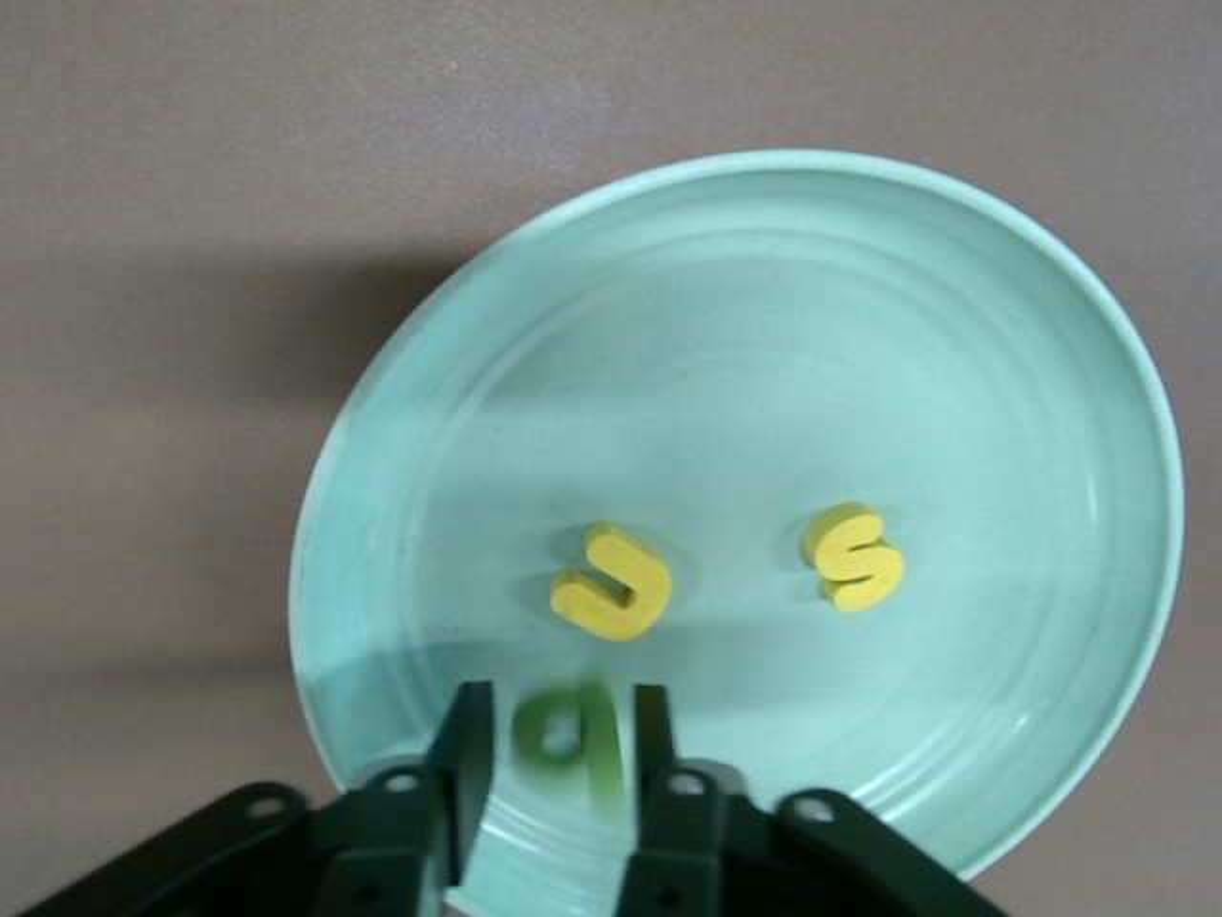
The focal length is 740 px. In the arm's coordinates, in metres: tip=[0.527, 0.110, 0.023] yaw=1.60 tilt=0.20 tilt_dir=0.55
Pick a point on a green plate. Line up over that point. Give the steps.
Green plate: at (800, 342)
Spot straight below the gripper: (563, 678)
Error right in the image ~ 0.056 m
Error up in the image ~ 0.081 m
Image right, in the arm's axes = (cos(yaw), sin(yaw)) = (cos(1.60), sin(1.60)) = (-0.029, 1.000)
Image up, in the arm's axes = (-sin(yaw), cos(yaw)) = (-1.000, -0.029)
Move = error right * image right + error up * image up = 0.056 * (-0.029, 1.000) + 0.081 * (-1.000, -0.029) = (-0.083, 0.054) m
New position = tip + move = (0.527, 0.110) + (-0.083, 0.054) = (0.444, 0.164) m
Length of the move = sqrt((-0.083)**2 + 0.054**2) = 0.099 m
Lined up before moving (within 0.02 m)? 0.099 >= 0.02, so no
